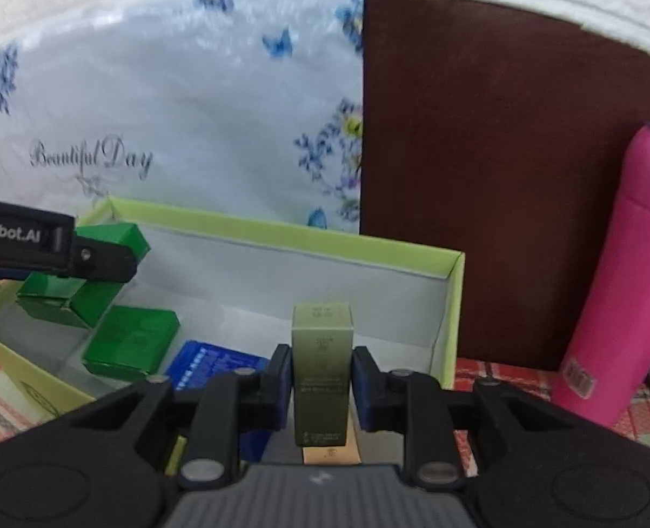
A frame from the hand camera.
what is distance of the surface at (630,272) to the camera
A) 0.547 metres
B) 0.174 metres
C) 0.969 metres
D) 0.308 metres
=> B
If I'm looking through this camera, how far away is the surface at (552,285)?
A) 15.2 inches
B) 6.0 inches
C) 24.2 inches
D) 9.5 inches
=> D
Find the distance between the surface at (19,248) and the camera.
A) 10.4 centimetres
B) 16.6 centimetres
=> A
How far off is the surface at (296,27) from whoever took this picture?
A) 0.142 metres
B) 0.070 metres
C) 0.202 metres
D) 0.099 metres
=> C
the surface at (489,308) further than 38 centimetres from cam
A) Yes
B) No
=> B
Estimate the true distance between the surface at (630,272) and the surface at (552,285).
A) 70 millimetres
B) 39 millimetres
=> A
